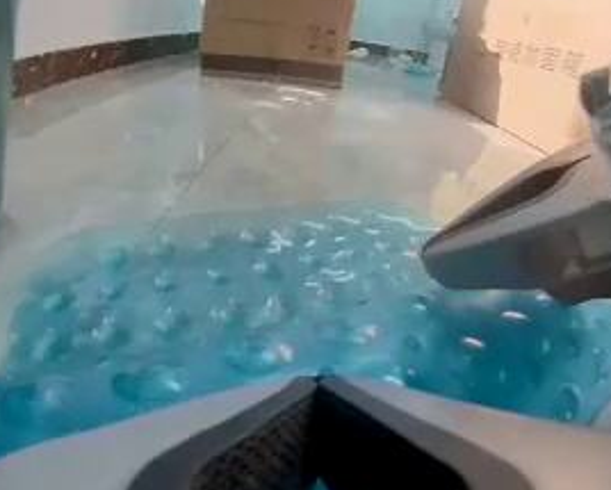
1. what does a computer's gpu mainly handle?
graphics and parallel calculations
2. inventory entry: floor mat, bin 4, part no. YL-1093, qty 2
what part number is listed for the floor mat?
YL-1093
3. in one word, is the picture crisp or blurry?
blurry
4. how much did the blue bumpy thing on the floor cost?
i can't tell its price from a photo.
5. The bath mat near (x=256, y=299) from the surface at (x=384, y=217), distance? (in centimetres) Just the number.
18.7
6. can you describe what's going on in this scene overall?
a glossy, translucent blue mat with round bumps lies on a pale, shiny floor, with gripper parts in the foreground and at the right. cardboard boxes stand further back, near a white wall with a dark brown strip along its base.
